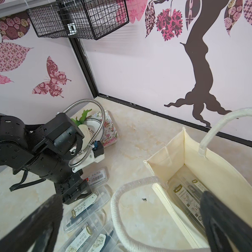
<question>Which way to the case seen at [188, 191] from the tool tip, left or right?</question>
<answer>right</answer>
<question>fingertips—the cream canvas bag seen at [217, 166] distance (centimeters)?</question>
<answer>approximately 24.4cm</answer>
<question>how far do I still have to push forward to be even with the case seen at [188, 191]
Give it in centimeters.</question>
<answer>approximately 16.9cm</answer>
